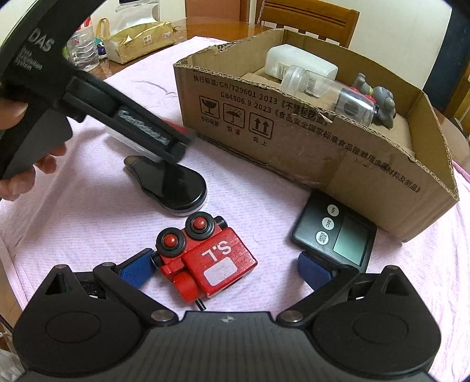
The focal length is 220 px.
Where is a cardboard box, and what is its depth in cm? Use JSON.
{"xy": [305, 142], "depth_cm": 14.4}
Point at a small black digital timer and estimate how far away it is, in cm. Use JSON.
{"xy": [335, 235], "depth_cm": 15.0}
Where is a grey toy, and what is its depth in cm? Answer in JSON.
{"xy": [382, 96], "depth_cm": 19.7}
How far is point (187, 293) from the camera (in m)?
0.11
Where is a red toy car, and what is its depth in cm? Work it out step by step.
Pixel: (203, 257)
Opposite edges: (179, 229), (227, 287)
Size in the image = √((227 − 179)² + (287 − 229)²) = 75 px
True size ≈ 4.1 cm
Distance from the camera = focal length × true size / size in the image = 220 × 4.1 / 75 = 12.0 cm
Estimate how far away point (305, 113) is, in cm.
12.6
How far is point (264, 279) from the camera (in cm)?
14.2
